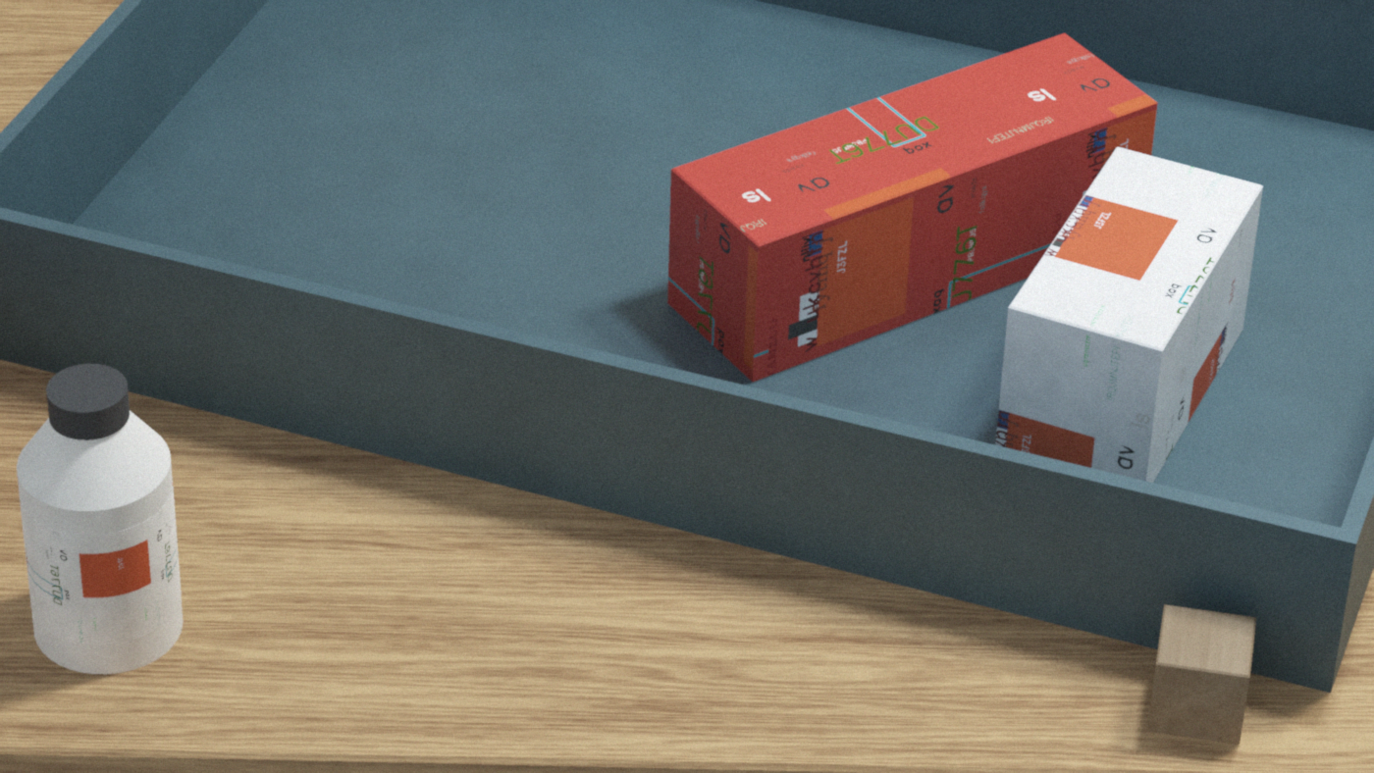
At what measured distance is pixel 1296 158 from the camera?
1.751m

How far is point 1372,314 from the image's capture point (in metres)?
1.655

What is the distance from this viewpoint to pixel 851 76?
1.798m

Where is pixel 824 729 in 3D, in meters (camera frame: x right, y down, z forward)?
(0.052, 0.131, 1.438)

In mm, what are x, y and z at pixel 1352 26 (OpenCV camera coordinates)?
(307, -166, 1743)

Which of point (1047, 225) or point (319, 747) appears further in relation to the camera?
point (1047, 225)

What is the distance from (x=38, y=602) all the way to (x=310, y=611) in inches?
4.24

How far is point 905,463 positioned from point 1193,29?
1.292 feet

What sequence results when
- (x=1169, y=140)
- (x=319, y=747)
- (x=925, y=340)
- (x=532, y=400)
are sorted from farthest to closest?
(x=1169, y=140), (x=925, y=340), (x=532, y=400), (x=319, y=747)

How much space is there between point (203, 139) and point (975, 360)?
38.1 cm

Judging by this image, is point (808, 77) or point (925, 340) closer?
point (925, 340)

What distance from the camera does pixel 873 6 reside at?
1.829 meters

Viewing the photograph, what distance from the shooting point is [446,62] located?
1.800m

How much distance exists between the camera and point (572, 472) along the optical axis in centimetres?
153.3

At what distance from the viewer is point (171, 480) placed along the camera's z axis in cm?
143.2

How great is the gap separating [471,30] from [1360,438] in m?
0.493

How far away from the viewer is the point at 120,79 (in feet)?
5.573
